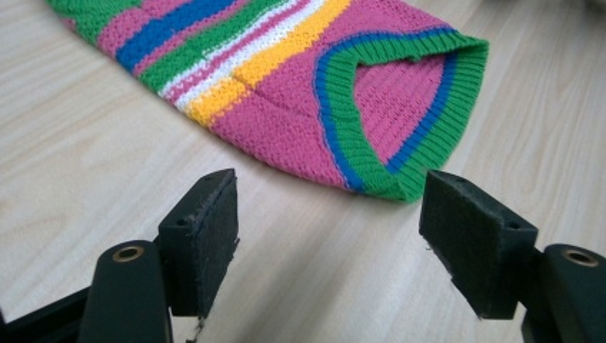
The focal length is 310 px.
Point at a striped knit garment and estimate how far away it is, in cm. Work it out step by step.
Position in the image: (333, 83)
Edge pixels: (61, 17), (466, 118)
Span in the image = √((466 - 61)² + (118 - 17)²) = 417 px
Physical span ≈ 22.9 cm
Depth = focal length · physical span / span in the image = 310 · 22.9 / 417 = 17.0 cm
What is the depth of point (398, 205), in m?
0.153
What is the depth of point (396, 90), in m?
0.179
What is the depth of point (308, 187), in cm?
14.9
